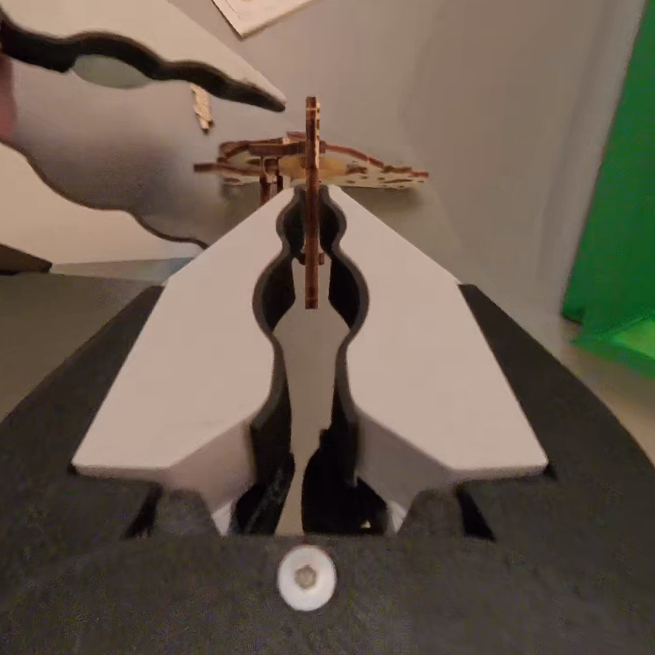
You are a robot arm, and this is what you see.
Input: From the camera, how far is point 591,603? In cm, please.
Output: 5.5 cm
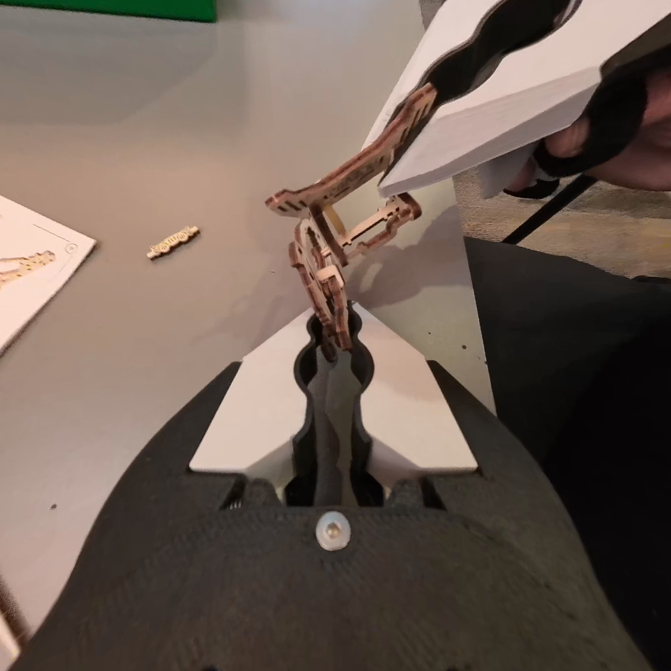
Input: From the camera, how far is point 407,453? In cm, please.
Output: 6.6 cm
